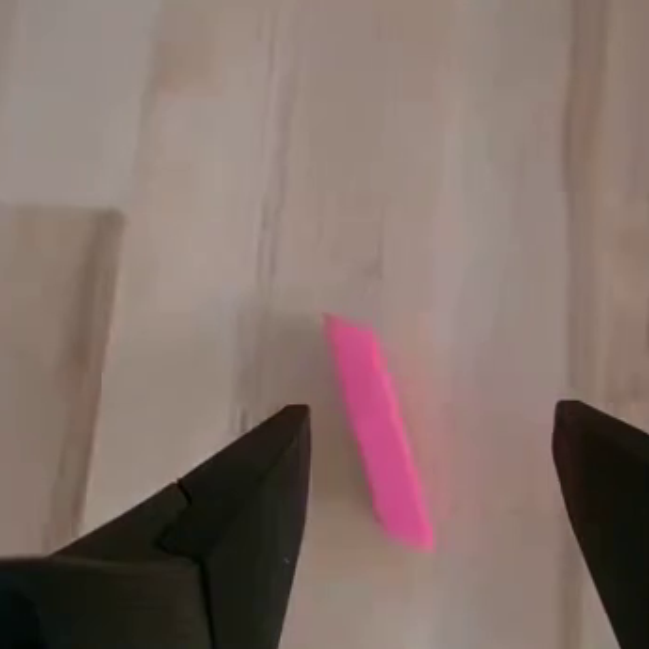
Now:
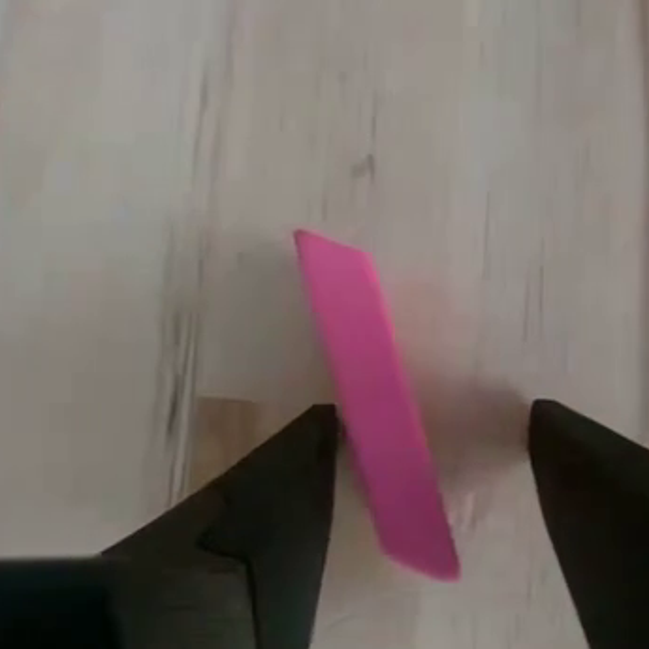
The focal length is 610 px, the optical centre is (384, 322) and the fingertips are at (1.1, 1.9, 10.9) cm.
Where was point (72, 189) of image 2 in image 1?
[174, 287]
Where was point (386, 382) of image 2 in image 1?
[387, 426]
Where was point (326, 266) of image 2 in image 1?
[346, 342]
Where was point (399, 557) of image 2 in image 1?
[394, 537]
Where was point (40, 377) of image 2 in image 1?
[150, 417]
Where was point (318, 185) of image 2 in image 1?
[342, 280]
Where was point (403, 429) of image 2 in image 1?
[398, 459]
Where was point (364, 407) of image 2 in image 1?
[371, 443]
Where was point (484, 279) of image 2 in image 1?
[458, 349]
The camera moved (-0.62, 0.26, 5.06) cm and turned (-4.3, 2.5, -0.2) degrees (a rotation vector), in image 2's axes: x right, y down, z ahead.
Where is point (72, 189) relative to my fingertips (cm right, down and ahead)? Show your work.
In image 1: (174, 287)
Lens distortion: small
Without the rotation = (174, 287) rotated by (4.3, -2.5, 0.2) degrees = (142, 239)
Shift in x = 142 - 72 = 70 px
Pixels from centre = 142 - 384 = -242 px
Depth = (focal length · move right - pixels from centre · move ahead) / shift = (610 · (-0.62) - (-242) · 5.06) / 70 = (-378.2 - (-1224.52)) / 70 = 846.32 / 70 = 12.1 cm
Right of the camera = (x - centre x) · depth / focal length = (72 - 384) · 12.1 / 610 = -6.2 cm
Down from the camera = (y - centre y) · depth / focal length = (189 - 322) · 12.1 / 610 = -2.6 cm
Offset = (right, down, depth) - fingertips = (-6.2, -2.6, 12.1) - (1.1, 1.9, 10.9) = (-7.3, -4.5, 1.2) cm
Would closing now pinch that exact spot? no
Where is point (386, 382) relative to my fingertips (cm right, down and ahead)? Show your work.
In image 1: (387, 426)
Lens distortion: small
Without the rotation = (387, 426) rotated by (4.3, -2.5, 0.2) degrees = (360, 379)
Shift in x = 360 - 386 = -26 px
Pixels from centre = 360 - 384 = -24 px
Depth = (focal length · move right - pixels from centre · move ahead) / shift = (610 · (-0.62) - (-24) · 5.06) / (-26) = (-378.2 - (-121.44)) / (-26) = -256.76 / (-26) = 9.9 cm
Right of the camera = (x - centre x) · depth / focal length = (386 - 384) · 9.9 / 610 = 0.0 cm
Down from the camera = (y - centre y) · depth / focal length = (382 - 322) · 9.9 / 610 = 1.0 cm
Offset = (right, down, depth) - fingertips = (0.0, 1.0, 9.9) - (1.1, 1.9, 10.9) = (-1.1, -0.9, -1.0) cm
Would closing now pinch that exact spot? maybe
